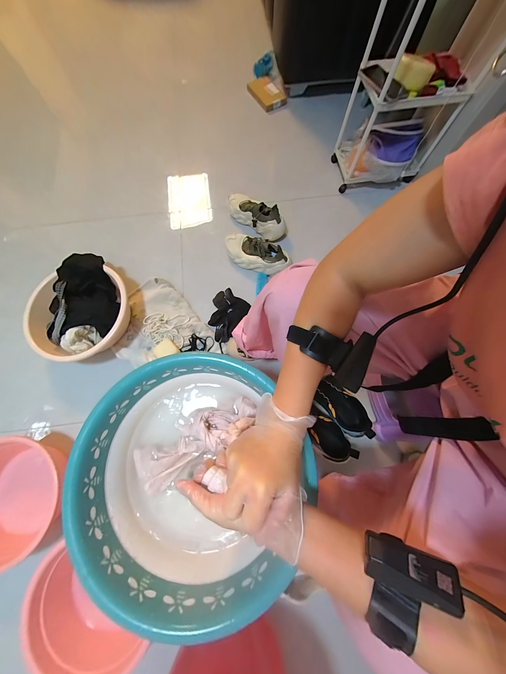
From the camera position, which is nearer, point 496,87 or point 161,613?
point 161,613

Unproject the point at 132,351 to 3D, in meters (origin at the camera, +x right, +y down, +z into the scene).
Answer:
(-0.398, 0.049, 0.752)

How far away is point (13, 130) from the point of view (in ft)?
3.890

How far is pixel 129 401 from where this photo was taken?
399 millimetres

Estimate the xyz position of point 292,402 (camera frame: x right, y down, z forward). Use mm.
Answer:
(47, 78, 271)

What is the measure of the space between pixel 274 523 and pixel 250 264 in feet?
2.487

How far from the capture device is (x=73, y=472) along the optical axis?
34.1cm

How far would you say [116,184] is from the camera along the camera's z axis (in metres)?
1.502

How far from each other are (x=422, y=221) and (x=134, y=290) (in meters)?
0.859

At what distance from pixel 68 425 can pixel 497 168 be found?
3.305 feet

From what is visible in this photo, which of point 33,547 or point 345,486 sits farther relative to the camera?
point 33,547

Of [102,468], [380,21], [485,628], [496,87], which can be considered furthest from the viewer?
[380,21]

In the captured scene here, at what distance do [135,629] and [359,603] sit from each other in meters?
0.289

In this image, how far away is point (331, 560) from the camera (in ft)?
0.760

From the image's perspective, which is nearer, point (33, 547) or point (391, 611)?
point (391, 611)

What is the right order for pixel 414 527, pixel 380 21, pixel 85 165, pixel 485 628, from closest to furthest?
pixel 485 628
pixel 414 527
pixel 380 21
pixel 85 165

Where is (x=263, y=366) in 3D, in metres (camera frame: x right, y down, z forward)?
(0.036, 0.099, 0.760)

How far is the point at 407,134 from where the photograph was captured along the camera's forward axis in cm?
89.5

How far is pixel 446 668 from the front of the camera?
0.605 feet

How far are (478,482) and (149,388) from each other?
0.518 metres

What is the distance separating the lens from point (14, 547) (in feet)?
1.896

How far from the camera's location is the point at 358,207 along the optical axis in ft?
3.323

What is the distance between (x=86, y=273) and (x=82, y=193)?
4.082 feet
